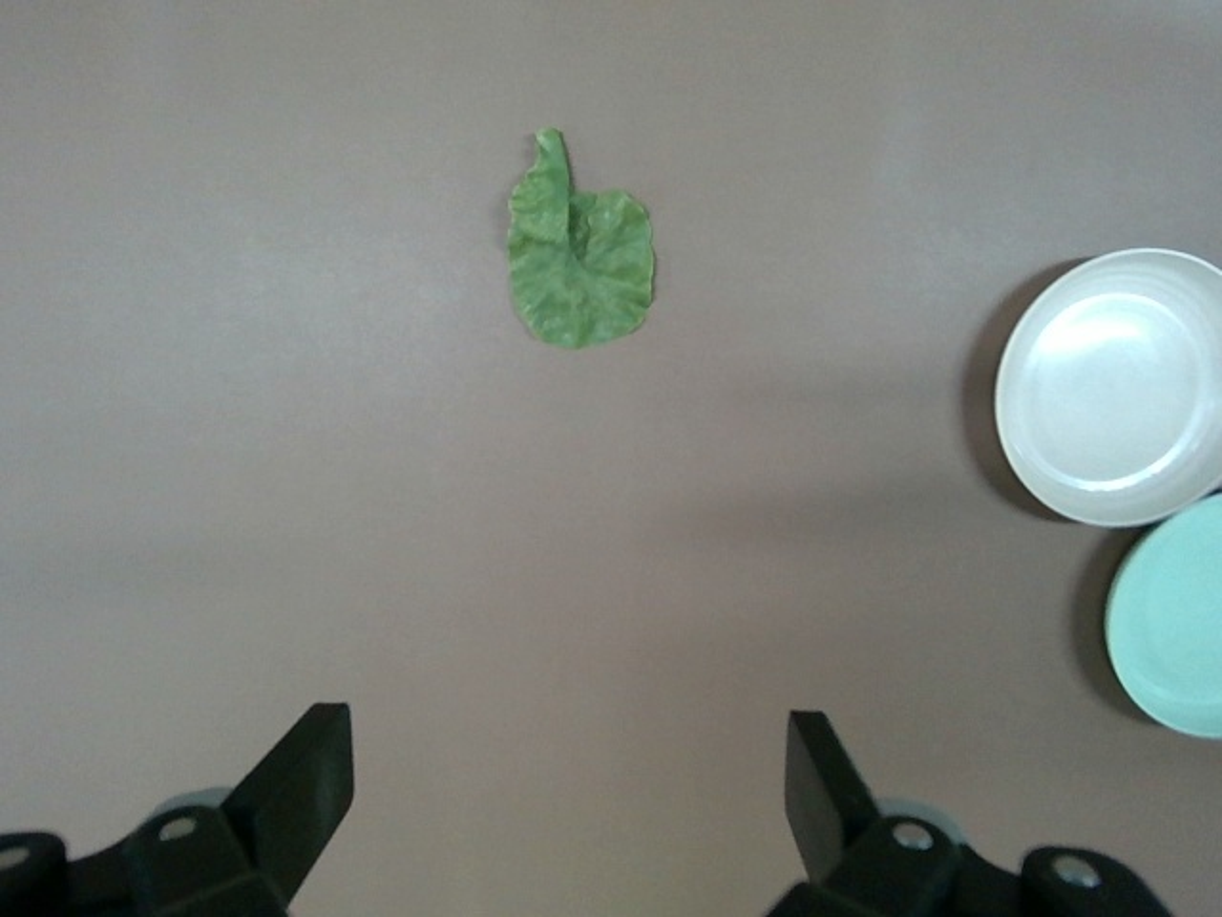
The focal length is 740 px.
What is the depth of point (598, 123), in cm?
51.3
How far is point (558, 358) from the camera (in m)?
0.539
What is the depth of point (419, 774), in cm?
59.1
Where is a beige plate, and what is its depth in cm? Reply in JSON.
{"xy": [1117, 388], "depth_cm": 53.7}
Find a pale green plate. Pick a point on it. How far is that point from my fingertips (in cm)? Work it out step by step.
Where the fingertips would meet: pixel (570, 746), depth ≈ 16.4 cm
Pale green plate: pixel (1175, 621), depth ≈ 56.9 cm
Ahead = object depth - fingertip depth = 56.9 - 16.4 = 40.5 cm
Right of the fingertips ≈ 44.4 cm
Down from the fingertips ≈ 5.8 cm
Distance = sqrt(ahead^2 + right^2 + down^2) = sqrt(40.5^2 + 44.4^2 + 5.8^2) = 60.4 cm
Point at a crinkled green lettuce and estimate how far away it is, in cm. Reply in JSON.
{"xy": [579, 256], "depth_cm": 52.7}
